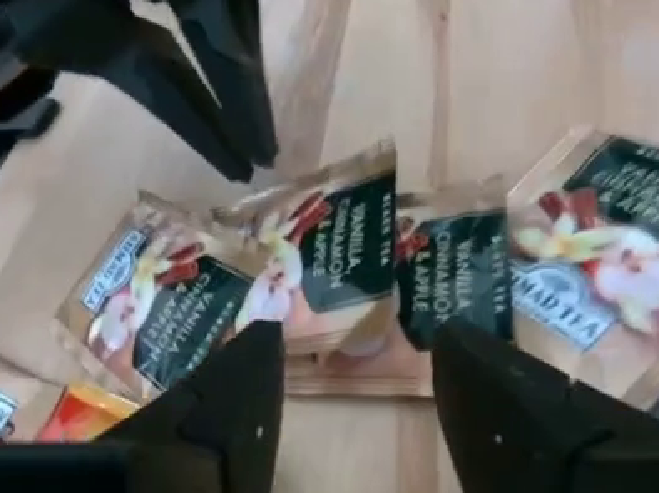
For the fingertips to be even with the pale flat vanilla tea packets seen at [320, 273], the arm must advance 2.0 in.
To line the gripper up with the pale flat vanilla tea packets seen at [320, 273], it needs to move 0.3 in left.
